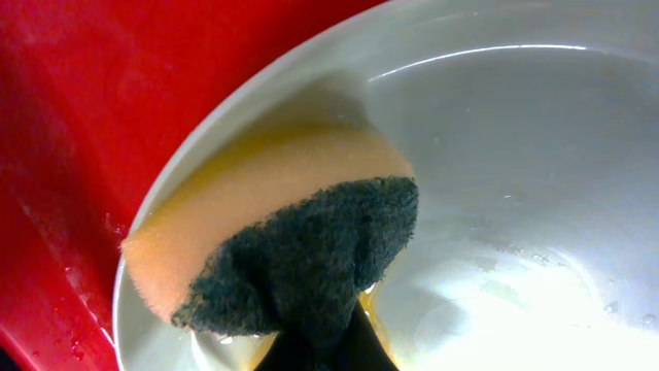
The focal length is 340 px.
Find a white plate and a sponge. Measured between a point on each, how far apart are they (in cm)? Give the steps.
White plate: pixel (505, 87), depth ≈ 7.2 cm
Sponge: pixel (278, 232), depth ≈ 7.2 cm
Gap across the image ≈ 5.8 cm
Depth gap = 7.2 - 7.2 = 0.0 cm
Total distance = √(gap across the image² + depth gap²) = √(5.8² + 0.0²) = 5.8 cm
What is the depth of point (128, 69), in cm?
7.5
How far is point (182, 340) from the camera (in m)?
0.106
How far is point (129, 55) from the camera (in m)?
0.074
